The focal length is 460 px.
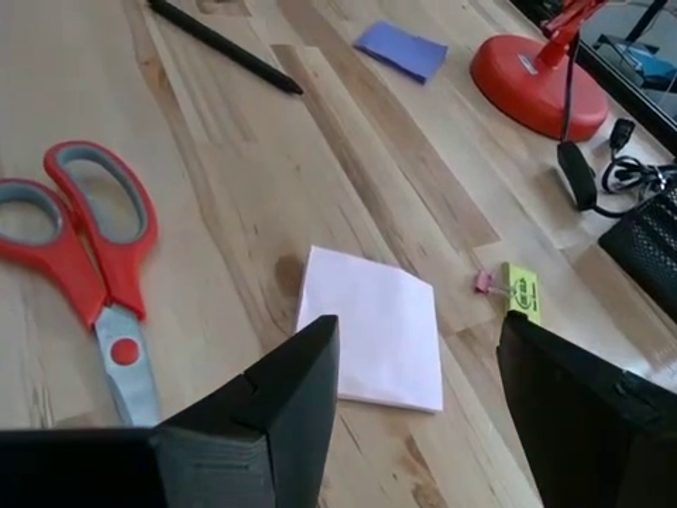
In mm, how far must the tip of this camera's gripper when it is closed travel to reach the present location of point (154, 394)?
135

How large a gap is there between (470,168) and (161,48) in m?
0.244

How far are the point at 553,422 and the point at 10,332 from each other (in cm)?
20.8

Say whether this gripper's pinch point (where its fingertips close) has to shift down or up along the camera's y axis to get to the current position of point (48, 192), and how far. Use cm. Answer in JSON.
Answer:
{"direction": "up", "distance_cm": 4.8}

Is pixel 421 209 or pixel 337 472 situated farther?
pixel 421 209

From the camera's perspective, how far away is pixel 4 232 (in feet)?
0.727

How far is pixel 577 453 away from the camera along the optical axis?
6.8cm

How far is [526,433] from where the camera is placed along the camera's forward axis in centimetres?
8.7

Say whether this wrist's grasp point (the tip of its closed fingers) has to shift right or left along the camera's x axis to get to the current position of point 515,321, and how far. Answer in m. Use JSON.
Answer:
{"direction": "right", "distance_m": 0.018}

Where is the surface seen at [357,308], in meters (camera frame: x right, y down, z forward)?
(0.010, 0.028, 0.236)

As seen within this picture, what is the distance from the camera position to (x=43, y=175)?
0.246 meters

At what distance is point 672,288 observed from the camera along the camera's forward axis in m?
0.316

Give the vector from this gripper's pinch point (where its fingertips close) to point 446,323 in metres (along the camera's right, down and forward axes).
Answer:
(0.041, 0.021, 0.148)

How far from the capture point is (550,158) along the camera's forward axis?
39.8 cm

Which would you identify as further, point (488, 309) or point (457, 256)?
point (457, 256)

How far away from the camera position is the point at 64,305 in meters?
0.209

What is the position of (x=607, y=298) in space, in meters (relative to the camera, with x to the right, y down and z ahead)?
(0.190, 0.032, 0.306)

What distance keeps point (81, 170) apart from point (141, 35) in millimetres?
143

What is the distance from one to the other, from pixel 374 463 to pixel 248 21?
0.360m

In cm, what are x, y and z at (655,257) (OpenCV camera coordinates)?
(24.4, 0.3, 32.9)

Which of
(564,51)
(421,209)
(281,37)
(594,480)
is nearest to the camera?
(594,480)

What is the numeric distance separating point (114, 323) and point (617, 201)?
0.396 metres

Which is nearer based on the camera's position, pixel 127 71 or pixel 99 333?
pixel 99 333

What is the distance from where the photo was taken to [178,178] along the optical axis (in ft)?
0.882

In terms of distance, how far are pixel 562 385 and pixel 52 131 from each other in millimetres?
287

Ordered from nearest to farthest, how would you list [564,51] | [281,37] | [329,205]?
[329,205] → [281,37] → [564,51]

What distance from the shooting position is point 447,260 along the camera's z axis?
0.940 ft
